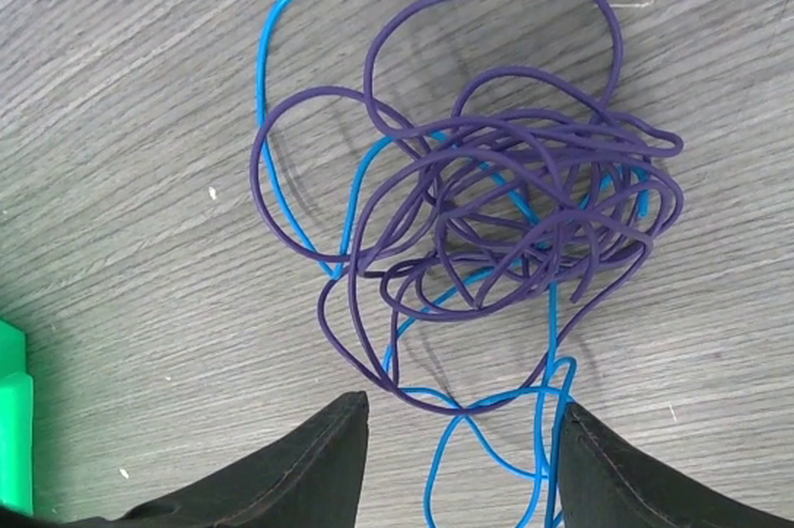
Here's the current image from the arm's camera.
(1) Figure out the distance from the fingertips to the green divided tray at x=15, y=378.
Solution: 17.9 cm
